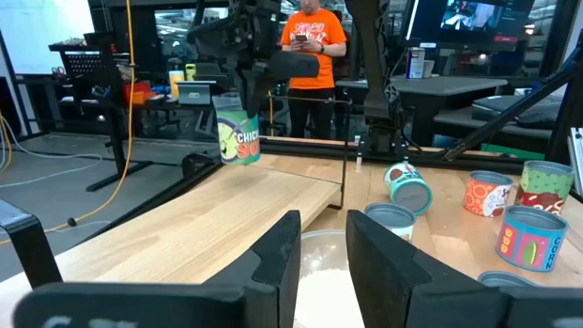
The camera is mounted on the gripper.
How far away does the point at (x=7, y=130) sit from the point where this was shot?
A. 3.5 meters B. 6.8 meters

A

how far away is the point at (x=391, y=229) from the camera in this shot

0.3 meters

How far back from the lens is the point at (x=125, y=102)?
A. 2.2 meters B. 3.4 meters C. 5.3 meters

A

